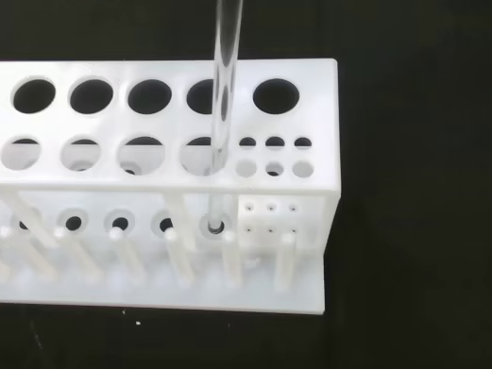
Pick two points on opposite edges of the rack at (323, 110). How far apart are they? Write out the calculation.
True size ≈ 13.2 cm
Edges: (117, 61), (117, 306)
Size in the image = 306 - 61 = 245 px
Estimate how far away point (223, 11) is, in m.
0.178
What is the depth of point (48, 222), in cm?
34.8
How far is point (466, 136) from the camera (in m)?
0.352
